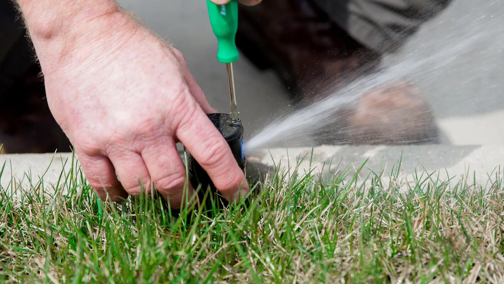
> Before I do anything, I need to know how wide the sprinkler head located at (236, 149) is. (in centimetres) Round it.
Somewhere near 5 centimetres.
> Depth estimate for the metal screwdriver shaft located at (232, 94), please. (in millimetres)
Somewhere near 426 millimetres.
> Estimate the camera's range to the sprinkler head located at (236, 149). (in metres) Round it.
Close to 0.41 metres.
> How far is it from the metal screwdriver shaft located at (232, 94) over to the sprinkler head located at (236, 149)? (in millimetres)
It comes to 47 millimetres.
